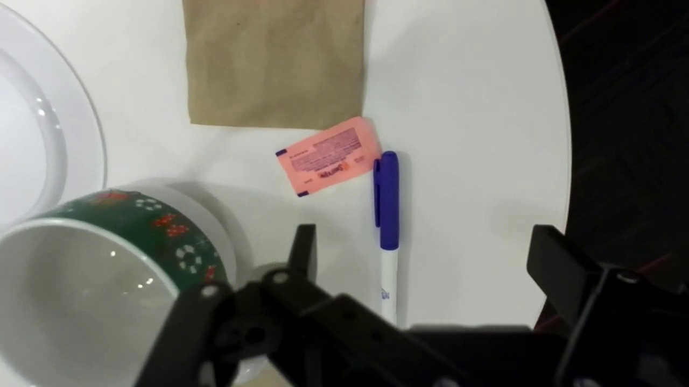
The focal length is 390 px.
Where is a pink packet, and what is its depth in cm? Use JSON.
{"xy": [331, 157], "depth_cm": 25.0}
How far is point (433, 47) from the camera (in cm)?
22.6
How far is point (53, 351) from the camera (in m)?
0.23
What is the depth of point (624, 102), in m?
0.90
